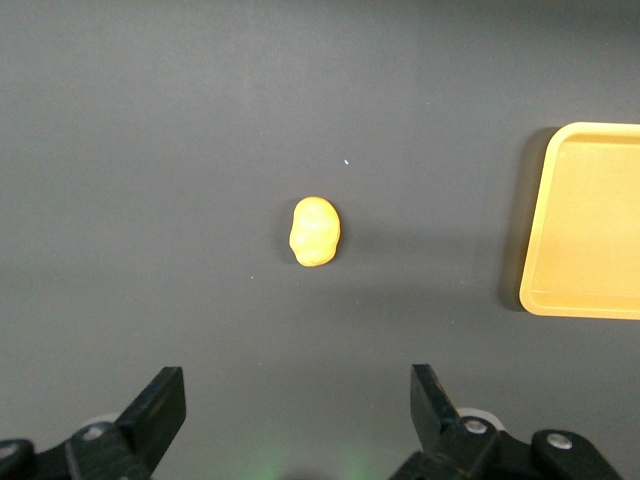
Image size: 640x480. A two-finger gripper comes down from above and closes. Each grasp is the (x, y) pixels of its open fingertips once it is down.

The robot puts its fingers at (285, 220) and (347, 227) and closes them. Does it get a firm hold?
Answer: Yes

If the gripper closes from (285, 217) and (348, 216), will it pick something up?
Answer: Yes

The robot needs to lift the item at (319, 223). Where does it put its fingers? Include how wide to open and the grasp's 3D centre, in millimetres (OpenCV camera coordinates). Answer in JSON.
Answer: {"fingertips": [[285, 228], [346, 233]], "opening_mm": 84, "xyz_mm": [-10, -18, 530]}

